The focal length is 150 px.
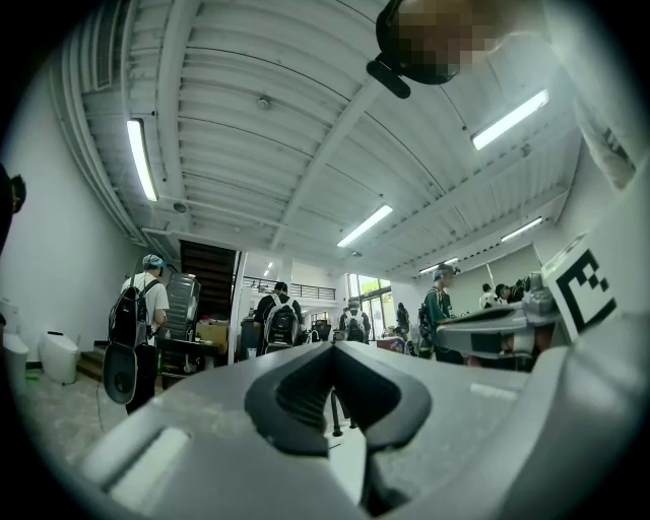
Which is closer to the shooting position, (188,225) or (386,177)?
(386,177)

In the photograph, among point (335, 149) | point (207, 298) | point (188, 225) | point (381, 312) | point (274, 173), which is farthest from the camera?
point (381, 312)

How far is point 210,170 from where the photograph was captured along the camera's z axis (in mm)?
1429

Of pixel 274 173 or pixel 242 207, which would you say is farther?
pixel 242 207

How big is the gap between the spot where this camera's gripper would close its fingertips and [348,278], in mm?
5684

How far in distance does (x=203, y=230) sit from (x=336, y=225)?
246.6 centimetres

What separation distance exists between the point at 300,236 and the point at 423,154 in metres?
2.372

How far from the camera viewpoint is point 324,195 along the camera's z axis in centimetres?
202.1

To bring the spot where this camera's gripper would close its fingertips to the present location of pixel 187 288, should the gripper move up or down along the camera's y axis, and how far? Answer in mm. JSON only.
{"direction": "down", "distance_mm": 385}

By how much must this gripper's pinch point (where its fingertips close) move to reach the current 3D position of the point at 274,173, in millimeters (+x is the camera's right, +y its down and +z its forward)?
(-667, -1159, 1531)

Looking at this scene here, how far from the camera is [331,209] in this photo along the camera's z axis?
7.523 feet

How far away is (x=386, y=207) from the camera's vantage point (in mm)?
1842

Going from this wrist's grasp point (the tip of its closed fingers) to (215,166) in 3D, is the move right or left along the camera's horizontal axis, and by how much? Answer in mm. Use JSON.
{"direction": "left", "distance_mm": 1364}

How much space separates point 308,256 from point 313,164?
7.177ft

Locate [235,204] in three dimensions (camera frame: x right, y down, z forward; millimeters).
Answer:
(-1425, -904, 2026)

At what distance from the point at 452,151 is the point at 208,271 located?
15.851 ft

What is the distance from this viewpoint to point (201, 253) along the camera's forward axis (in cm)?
268.5

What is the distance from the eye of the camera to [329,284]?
18.520 ft

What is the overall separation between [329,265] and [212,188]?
279.5 cm

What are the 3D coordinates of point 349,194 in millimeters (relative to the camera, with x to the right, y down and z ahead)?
(290, -973, 2016)

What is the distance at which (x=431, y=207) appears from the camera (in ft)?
6.905

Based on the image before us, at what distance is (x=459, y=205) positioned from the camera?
6.871 ft

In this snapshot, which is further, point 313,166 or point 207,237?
point 207,237

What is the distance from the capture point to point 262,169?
5.146 ft

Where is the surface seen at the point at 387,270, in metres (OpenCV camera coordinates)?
(1.844, 0.209, 4.657)

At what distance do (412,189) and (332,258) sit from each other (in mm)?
2400

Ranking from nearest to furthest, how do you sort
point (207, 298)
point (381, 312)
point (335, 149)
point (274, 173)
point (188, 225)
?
point (335, 149) < point (274, 173) < point (188, 225) < point (207, 298) < point (381, 312)
